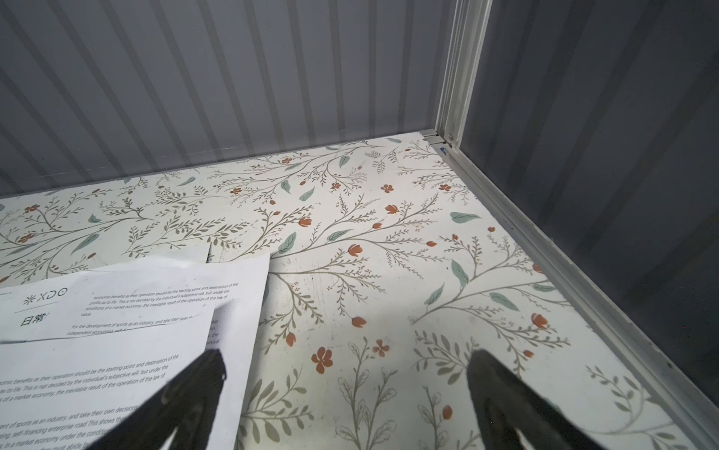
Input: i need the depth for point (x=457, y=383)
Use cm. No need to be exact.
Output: Roughly 18 centimetres from the viewpoint.
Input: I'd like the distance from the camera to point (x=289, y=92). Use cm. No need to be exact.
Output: Estimated at 41 centimetres.
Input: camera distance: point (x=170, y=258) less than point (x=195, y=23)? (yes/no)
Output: yes
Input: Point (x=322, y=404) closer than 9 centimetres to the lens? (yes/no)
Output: no
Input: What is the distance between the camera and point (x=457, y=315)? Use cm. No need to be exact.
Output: About 21 centimetres.
